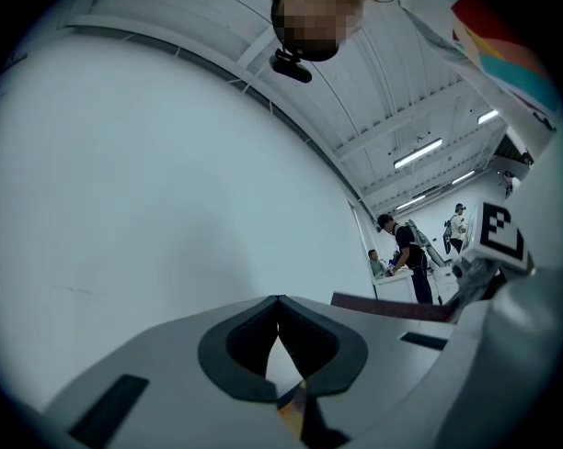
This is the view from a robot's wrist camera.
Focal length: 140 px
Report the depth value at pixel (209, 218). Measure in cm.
Roughly 38.9 centimeters from the viewpoint.

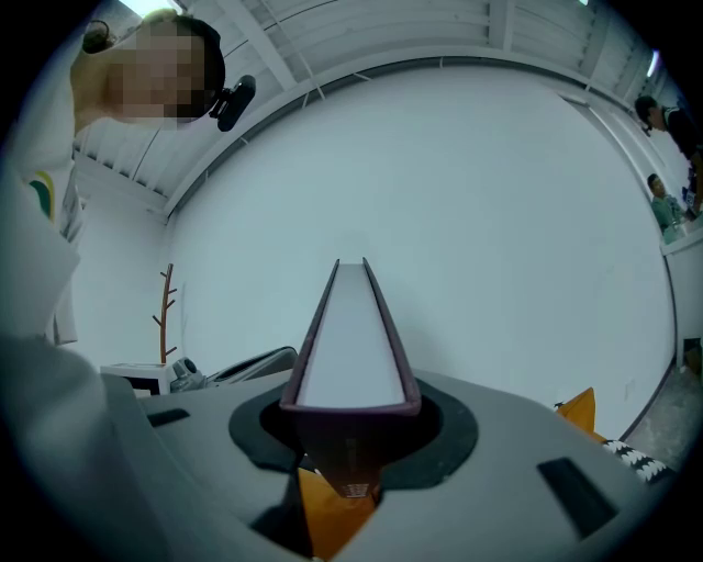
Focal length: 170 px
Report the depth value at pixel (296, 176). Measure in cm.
Roughly 71.9 centimeters from the viewpoint.

